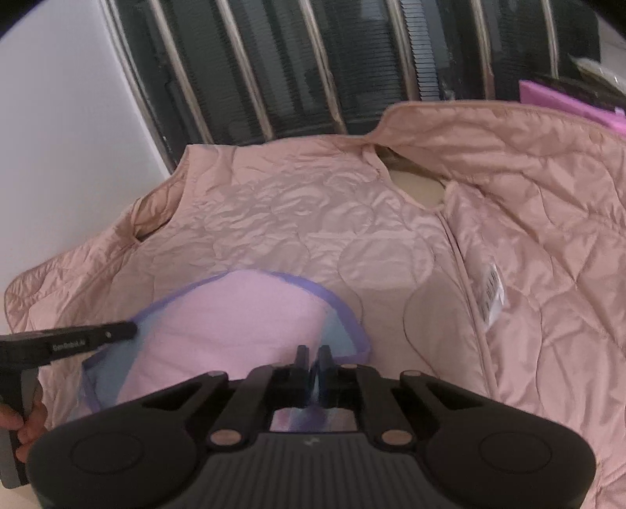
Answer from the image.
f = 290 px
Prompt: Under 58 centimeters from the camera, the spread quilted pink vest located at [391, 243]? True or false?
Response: true

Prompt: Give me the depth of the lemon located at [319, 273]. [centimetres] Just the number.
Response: no lemon in this image

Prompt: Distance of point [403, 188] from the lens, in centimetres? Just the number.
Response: 33.1

